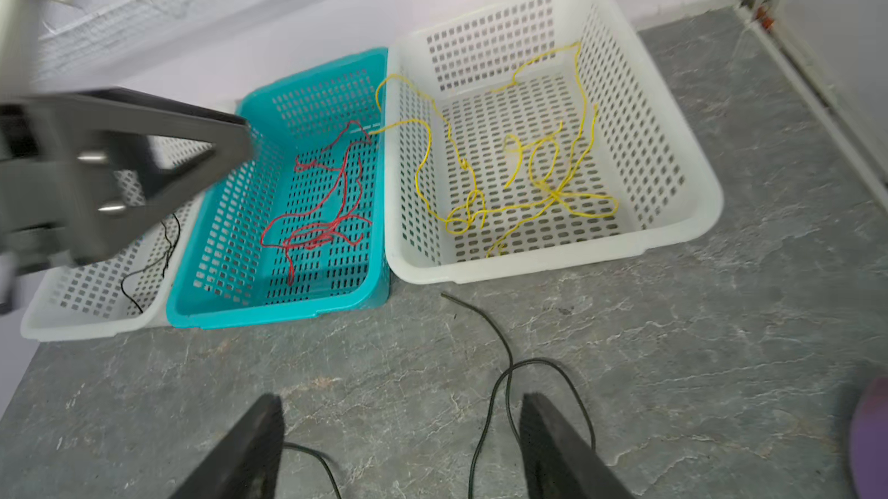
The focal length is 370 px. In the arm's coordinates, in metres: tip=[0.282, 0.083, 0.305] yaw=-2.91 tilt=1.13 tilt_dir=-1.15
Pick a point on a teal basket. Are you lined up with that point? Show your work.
Teal basket: pixel (229, 290)
Going straight down, the gripper lands at: (525, 466)
Gap right in the picture ≈ -0.325 m
Gap up in the picture ≈ 0.180 m
Picture right, in the arm's axes = (cos(yaw), sin(yaw)) = (cos(-2.91), sin(-2.91)) = (-0.973, -0.230)
Picture up, in the arm's axes = (-sin(yaw), cos(yaw)) = (0.230, -0.973)
Move = gap right · picture right + gap up · picture up = -0.325 · (-0.973, -0.230) + 0.180 · (0.230, -0.973) = (0.358, -0.100) m
Goal = tip + move = (0.282, 0.083) + (0.358, -0.100) = (0.640, -0.017) m
Distance to move = √(0.358² + (-0.100)²) = 0.372 m
Lined up (within 0.02 m)? 0.372 ≥ 0.02, so no
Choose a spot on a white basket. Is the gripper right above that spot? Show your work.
White basket: pixel (645, 163)
Going straight down, the gripper lands at: (525, 466)
Gap right in the picture ≈ 0.157 m
Gap up in the picture ≈ 0.215 m
Picture right, in the arm's axes = (cos(yaw), sin(yaw)) = (cos(-2.91), sin(-2.91)) = (-0.973, -0.230)
Picture up, in the arm's axes = (-sin(yaw), cos(yaw)) = (0.230, -0.973)
Move = gap right · picture right + gap up · picture up = 0.157 · (-0.973, -0.230) + 0.215 · (0.230, -0.973) = (-0.103, -0.245) m
Goal = tip + move = (0.282, 0.083) + (-0.103, -0.245) = (0.179, -0.162) m
Distance to move = √((-0.103)² + (-0.245)²) = 0.266 m
Lined up (within 0.02 m)? 0.266 ≥ 0.02, so no
